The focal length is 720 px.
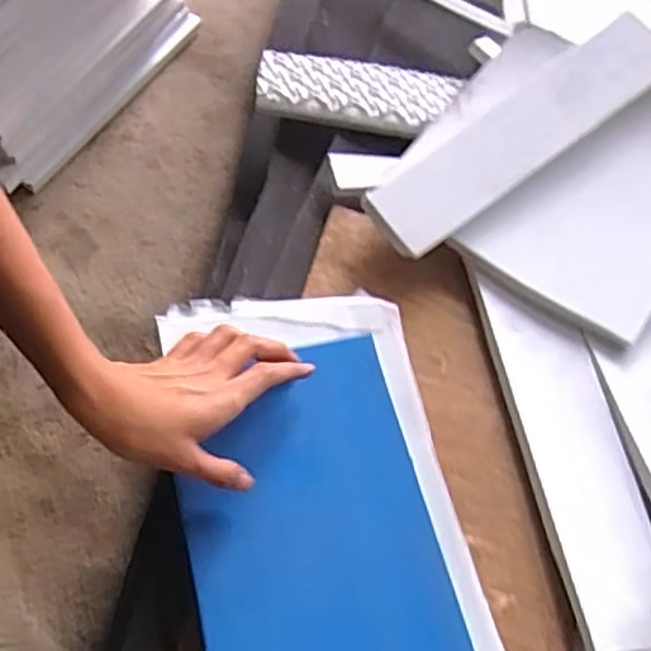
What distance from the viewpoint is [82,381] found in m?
0.37

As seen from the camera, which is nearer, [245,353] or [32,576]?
[245,353]

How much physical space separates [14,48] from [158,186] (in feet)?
0.63

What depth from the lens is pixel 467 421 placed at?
0.53 meters

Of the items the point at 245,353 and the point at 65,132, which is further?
the point at 65,132

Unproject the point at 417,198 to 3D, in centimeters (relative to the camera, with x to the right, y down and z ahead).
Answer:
(6.5, -9.7, 55.9)

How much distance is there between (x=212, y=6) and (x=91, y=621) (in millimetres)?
675

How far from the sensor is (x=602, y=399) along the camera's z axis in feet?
1.76

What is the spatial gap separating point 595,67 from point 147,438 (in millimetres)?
473

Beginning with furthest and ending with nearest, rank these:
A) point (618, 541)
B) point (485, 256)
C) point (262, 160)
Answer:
1. point (262, 160)
2. point (485, 256)
3. point (618, 541)

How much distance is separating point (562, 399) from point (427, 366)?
94 millimetres

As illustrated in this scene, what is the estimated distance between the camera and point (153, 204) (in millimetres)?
692

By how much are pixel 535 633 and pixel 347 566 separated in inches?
4.99

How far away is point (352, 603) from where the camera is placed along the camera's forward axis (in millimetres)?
442

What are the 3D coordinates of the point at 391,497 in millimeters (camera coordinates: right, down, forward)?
(39, 110, 476)

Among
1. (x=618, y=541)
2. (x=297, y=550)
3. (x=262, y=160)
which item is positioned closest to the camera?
(x=297, y=550)

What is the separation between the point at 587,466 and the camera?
522 mm

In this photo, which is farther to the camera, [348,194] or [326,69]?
[326,69]

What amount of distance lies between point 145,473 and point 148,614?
0.452ft

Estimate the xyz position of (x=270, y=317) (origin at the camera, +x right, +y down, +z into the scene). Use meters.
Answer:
(-0.043, -0.006, 0.524)

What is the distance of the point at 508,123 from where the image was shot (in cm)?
59.3

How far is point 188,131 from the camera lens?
2.429ft

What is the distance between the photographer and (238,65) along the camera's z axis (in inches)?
31.14
